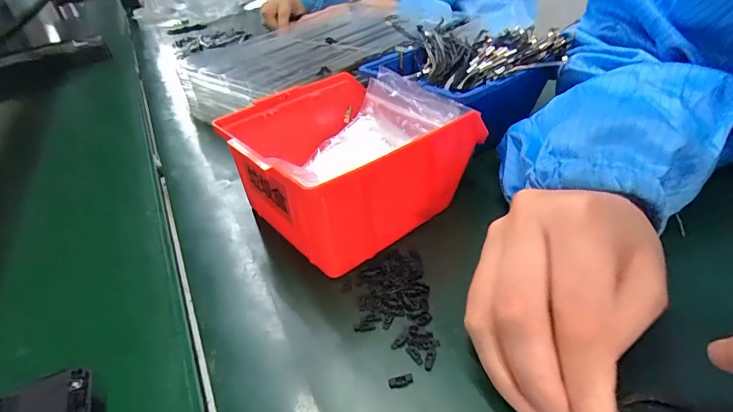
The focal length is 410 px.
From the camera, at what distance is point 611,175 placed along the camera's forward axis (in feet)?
0.65

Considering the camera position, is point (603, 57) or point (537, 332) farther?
point (603, 57)

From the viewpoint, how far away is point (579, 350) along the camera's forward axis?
0.452 feet

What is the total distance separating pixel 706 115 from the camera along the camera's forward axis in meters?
0.22

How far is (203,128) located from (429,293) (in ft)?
1.04

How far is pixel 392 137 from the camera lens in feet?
0.99

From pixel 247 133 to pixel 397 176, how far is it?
0.421ft

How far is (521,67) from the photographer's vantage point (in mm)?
296

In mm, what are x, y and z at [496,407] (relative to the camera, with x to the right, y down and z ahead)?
(53, 82, 167)

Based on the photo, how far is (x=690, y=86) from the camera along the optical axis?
232 mm

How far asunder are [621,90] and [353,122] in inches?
7.14

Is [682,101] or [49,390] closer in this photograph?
[49,390]

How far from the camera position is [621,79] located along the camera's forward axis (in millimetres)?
253

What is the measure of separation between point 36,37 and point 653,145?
2.61m

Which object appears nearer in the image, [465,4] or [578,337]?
[578,337]

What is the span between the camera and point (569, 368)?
0.460 feet

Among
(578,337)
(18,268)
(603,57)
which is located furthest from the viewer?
(18,268)

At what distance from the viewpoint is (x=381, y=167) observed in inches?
8.16

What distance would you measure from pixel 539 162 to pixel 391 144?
0.11 meters

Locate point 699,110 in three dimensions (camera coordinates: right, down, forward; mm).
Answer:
(180, -51, 222)

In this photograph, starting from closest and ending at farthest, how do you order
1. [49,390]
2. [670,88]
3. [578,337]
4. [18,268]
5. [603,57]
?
[578,337]
[49,390]
[670,88]
[603,57]
[18,268]

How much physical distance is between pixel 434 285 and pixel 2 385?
1486 millimetres

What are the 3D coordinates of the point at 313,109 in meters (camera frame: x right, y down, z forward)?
(-0.041, -0.073, 0.313)
